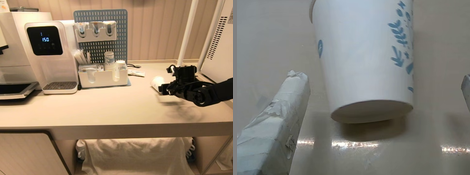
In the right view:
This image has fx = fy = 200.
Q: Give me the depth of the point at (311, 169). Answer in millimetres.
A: 136 mm.
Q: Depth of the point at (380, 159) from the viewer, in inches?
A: 5.3 in.
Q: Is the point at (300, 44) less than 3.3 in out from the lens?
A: No.
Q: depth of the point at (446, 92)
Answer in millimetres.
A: 153 mm.
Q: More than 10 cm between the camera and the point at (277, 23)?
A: Yes.
